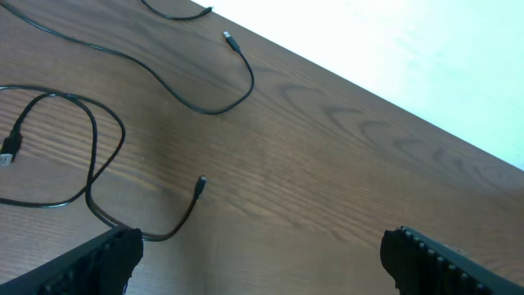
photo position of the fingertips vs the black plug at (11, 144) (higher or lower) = lower
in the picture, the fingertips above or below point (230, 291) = above
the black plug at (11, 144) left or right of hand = left
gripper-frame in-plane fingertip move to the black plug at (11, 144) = left: 31.1 cm, then down: 6.7 cm
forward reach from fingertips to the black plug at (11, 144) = 22.2 cm
